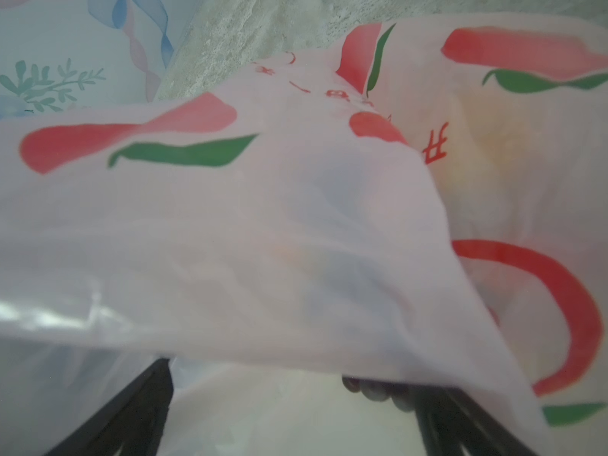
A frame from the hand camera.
Prompt: How far from the camera would you say the spot at <145, 43> is?
(A) 0.22 m
(B) 0.42 m
Response: B

Prompt: what is distance of the spot at <336, 364> to the camera
(A) 0.18 m
(B) 0.09 m
Response: B

Prompt: How much farther into the scene does the spot at <118, 41> lie than the spot at <446, 379>?
(A) 0.15 m
(B) 0.22 m
(C) 0.45 m
(D) 0.31 m
Response: D

Prompt: So how far away from us is the spot at <447, 421> in this picture?
(A) 0.08 m
(B) 0.01 m
(C) 0.02 m
(D) 0.04 m
Response: A

Prompt: How far is the spot at <118, 41> from the spot at <145, 43>?
(A) 0.04 m
(B) 0.06 m
Response: A

Prompt: From where this photo was taken, how far away is the spot at <71, 51>?
(A) 0.36 m
(B) 0.17 m
Response: A

Prompt: How far from the camera would you say the spot at <11, 76> is?
(A) 0.33 m
(B) 0.47 m
Response: A

